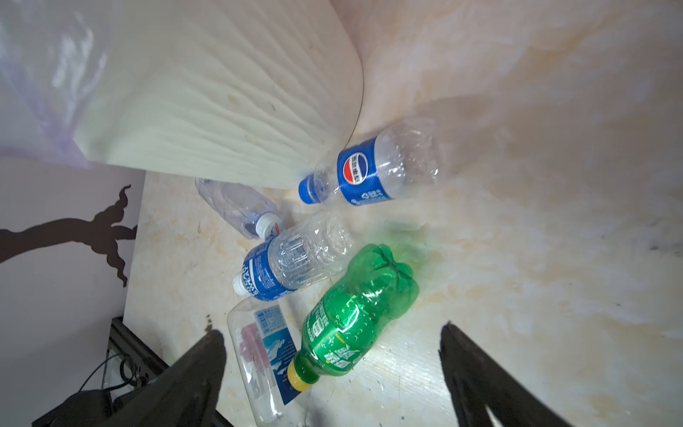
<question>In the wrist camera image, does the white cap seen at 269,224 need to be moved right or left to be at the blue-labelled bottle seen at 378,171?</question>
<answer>Right</answer>
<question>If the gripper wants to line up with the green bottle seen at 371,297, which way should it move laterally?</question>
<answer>Right</answer>
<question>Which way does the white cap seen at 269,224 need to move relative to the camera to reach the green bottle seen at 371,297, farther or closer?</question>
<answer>Closer</answer>
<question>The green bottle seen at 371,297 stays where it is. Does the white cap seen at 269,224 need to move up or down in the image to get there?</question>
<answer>Down</answer>
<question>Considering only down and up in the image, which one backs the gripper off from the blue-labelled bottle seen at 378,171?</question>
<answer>Down</answer>
